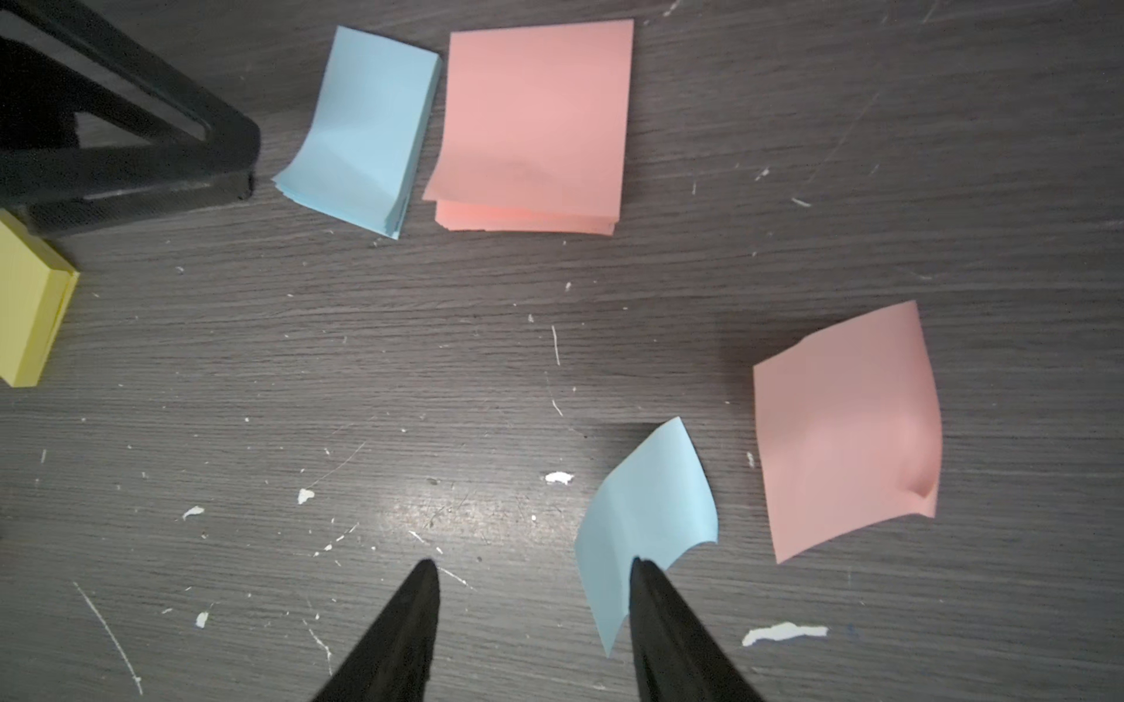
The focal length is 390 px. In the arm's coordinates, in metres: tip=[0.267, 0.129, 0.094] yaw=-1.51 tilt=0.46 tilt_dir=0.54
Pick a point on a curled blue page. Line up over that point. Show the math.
Curled blue page: pixel (650, 515)
Going straight down, the gripper lands at: (586, 463)
Gap right in the image: about 0.028 m
Gap up in the image: about -0.020 m
Image right, in the arm's axes = (cos(yaw), sin(yaw)) = (cos(-1.51), sin(-1.51)) = (0.061, -0.998)
Image up, in the arm's axes = (-sin(yaw), cos(yaw)) = (0.998, 0.061)
Move = gap right * image right + gap up * image up = 0.028 * (0.061, -0.998) + (-0.020) * (0.998, 0.061) = (-0.018, -0.029) m
Target = tip + move = (0.267, 0.129) + (-0.018, -0.029) = (0.249, 0.100) m
Distance to move = sqrt((-0.018)^2 + (-0.029)^2) = 0.034 m
Lined up before moving (within 0.02 m)? 0.034 >= 0.02, so no
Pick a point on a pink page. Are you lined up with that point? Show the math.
Pink page: pixel (845, 396)
Going straight down, the gripper lands at: (586, 463)
Gap right in the image: about 0.099 m
Gap up in the image: about 0.034 m
Image right, in the arm's axes = (cos(yaw), sin(yaw)) = (cos(-1.51), sin(-1.51)) = (0.061, -0.998)
Image up, in the arm's axes = (-sin(yaw), cos(yaw)) = (0.998, 0.061)
Move = gap right * image right + gap up * image up = 0.099 * (0.061, -0.998) + 0.034 * (0.998, 0.061) = (0.040, -0.097) m
Target = tip + move = (0.267, 0.129) + (0.040, -0.097) = (0.307, 0.032) m
Distance to move = sqrt(0.040^2 + (-0.097)^2) = 0.105 m
Lined up (within 0.02 m)? 0.105 >= 0.02, so no
